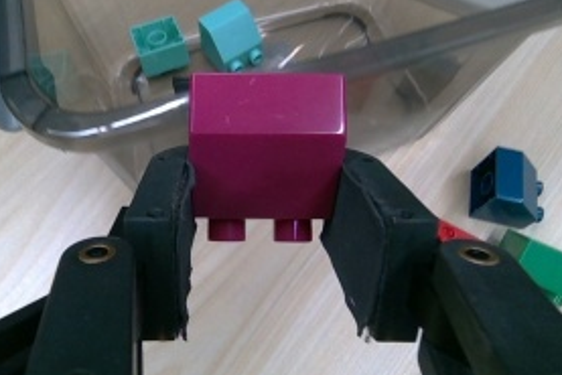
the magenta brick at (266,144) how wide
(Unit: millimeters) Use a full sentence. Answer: To fit around the magenta brick at (266,144), the fingers should spread 33mm.
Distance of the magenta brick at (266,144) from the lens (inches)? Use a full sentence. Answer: Relative to the camera, the magenta brick at (266,144) sits at a depth of 3.7in.
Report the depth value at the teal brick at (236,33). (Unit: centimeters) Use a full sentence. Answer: From the viewpoint of this photo, the teal brick at (236,33) is 28.6cm away.
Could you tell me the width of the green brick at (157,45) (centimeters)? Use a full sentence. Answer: The real width of the green brick at (157,45) is roughly 3.2cm.
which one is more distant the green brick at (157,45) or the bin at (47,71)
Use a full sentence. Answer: Of the green brick at (157,45) and the bin at (47,71), the one sitting further away is the green brick.
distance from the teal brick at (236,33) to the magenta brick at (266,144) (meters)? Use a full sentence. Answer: The actual distance between the teal brick at (236,33) and the magenta brick at (266,144) is close to 0.209m.
